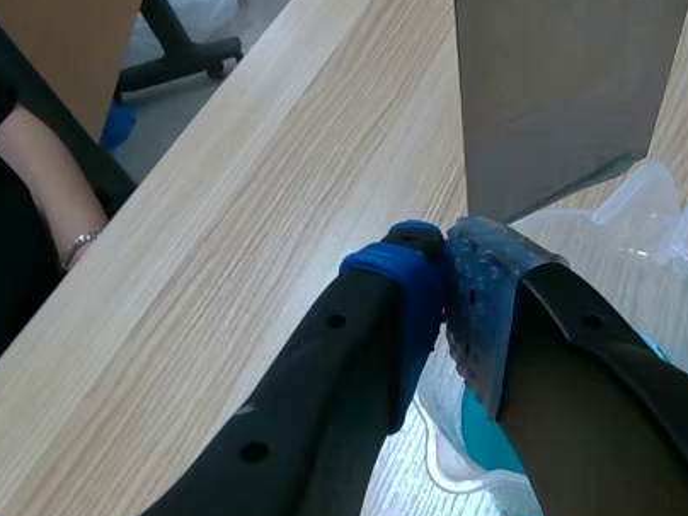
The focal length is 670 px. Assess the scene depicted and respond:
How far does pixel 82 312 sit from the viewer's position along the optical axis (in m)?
0.39

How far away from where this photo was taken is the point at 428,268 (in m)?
0.11

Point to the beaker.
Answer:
(676,293)

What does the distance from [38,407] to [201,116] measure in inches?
8.42

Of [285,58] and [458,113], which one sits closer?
[458,113]

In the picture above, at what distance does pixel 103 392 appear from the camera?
35.2 centimetres

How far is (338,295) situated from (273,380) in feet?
0.07

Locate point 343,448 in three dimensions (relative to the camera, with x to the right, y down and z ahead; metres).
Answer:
(0.000, 0.022, 0.080)

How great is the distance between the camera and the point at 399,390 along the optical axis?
11.0 cm

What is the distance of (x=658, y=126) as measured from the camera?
33.4 centimetres

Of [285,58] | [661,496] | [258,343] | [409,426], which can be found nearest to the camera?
[661,496]

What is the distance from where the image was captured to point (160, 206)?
16.74 inches

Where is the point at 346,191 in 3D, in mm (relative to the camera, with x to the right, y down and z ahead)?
(2, -38, 380)

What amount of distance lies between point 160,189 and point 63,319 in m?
0.10

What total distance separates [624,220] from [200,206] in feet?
0.88

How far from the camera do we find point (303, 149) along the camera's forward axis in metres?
0.41

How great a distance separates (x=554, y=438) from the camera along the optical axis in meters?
0.09

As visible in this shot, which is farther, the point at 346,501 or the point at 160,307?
the point at 160,307
